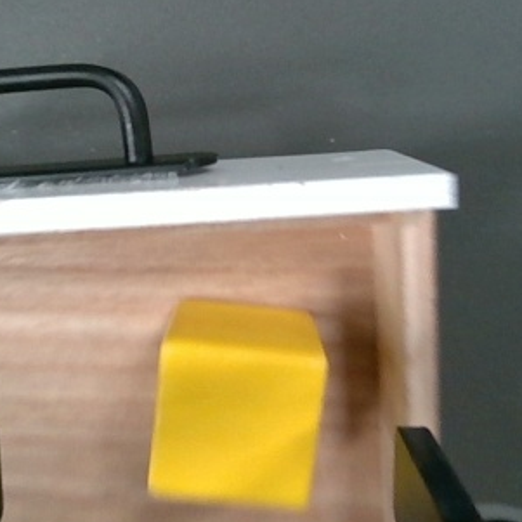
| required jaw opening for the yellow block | 0.05 meters |
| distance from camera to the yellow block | 0.19 meters |
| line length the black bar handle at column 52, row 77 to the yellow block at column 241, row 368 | 0.10 meters |
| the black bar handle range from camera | 0.20 meters |
